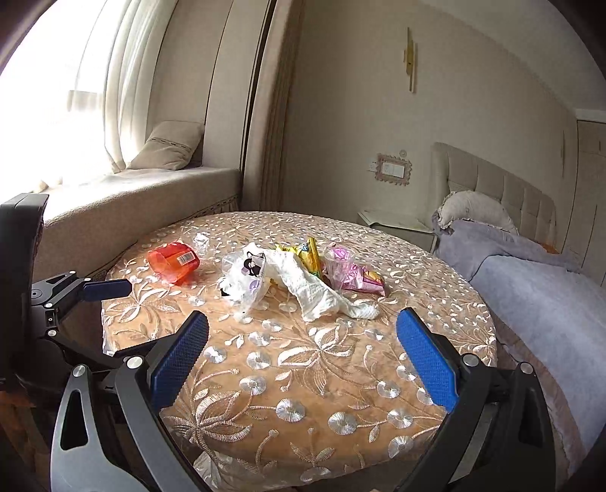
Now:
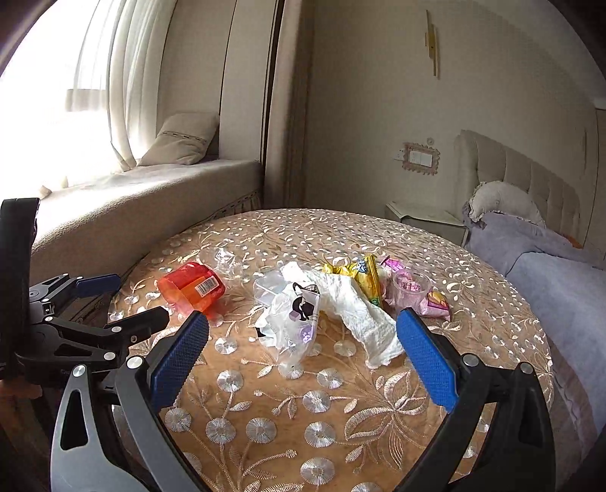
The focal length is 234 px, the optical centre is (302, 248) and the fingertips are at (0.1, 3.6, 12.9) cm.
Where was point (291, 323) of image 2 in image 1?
[242, 277]
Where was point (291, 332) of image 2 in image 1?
[242, 285]
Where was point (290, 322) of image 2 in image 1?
[241, 276]
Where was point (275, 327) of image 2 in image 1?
[232, 282]
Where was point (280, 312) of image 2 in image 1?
[235, 270]
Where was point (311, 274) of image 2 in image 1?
[264, 250]
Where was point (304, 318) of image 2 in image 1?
[252, 274]
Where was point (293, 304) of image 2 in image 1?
[244, 262]
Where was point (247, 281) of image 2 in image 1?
[218, 261]
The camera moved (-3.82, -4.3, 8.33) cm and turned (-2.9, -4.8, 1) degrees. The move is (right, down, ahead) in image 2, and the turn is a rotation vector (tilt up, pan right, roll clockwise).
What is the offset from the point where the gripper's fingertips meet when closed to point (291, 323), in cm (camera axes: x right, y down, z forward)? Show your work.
In image 1: (242, 277)
Lens distortion: small
Without the rotation = (242, 277) rotated by (2.9, 4.8, -1) degrees = (263, 265)
Shift in y = 265 - 323 = -58 px
Pixels from centre = 265 - 248 = 17 px
Depth = (focal length · move down - pixels from centre · move ahead) / shift = (234 · (-4.3) - 17 · 8.33) / (-58) = (-1006.2 - 141.61) / (-58) = -1147.81 / (-58) = 19.8 cm
Right of the camera ≈ -1.0 cm
Down from the camera ≈ 6.5 cm
From the fingertips = (right, down, depth) - fingertips = (-1.0, 6.5, 19.8) - (0.1, 3.6, 12.9) = (-1.1, 2.9, 6.9) cm
Between the fingers? no
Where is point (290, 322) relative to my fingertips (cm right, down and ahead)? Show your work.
In image 1: (241, 276)
Lens distortion: small
Without the rotation = (241, 276) rotated by (2.9, 4.8, -1) degrees = (262, 265)
Shift in y = 265 - 322 = -57 px
Pixels from centre = 265 - 248 = 17 px
Depth = (focal length · move down - pixels from centre · move ahead) / shift = (234 · (-4.3) - 17 · 8.33) / (-57) = (-1006.2 - 141.61) / (-57) = -1147.81 / (-57) = 20.1 cm
Right of the camera ≈ -1.1 cm
Down from the camera ≈ 6.6 cm
From the fingertips = (right, down, depth) - fingertips = (-1.1, 6.6, 20.1) - (0.1, 3.6, 12.9) = (-1.2, 3.0, 7.2) cm
Between the fingers? no
